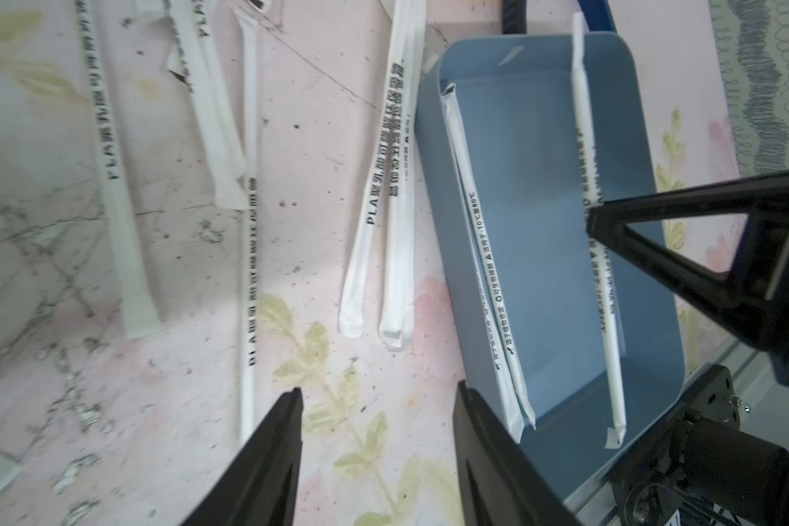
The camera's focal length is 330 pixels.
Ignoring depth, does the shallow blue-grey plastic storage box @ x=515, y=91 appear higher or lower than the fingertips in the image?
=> higher
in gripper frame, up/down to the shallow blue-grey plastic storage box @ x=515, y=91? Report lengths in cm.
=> up by 6.0 cm
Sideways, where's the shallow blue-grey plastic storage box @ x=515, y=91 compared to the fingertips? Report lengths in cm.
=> right by 10.3 cm
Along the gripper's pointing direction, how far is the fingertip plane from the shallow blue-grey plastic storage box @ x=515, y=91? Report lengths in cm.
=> 20.7 cm
